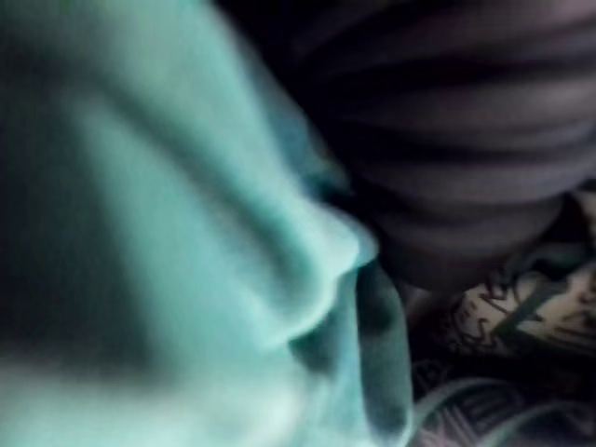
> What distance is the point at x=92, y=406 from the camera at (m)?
Roughly 0.035 m from the viewpoint.
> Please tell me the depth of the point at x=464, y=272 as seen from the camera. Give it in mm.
Estimated at 80 mm.
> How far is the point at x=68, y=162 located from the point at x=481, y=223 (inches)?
Roughly 3.2 in.
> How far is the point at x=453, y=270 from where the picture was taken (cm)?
Roughly 8.0 cm.
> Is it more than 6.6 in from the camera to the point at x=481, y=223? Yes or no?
no
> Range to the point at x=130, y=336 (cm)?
3.9 cm, roughly.
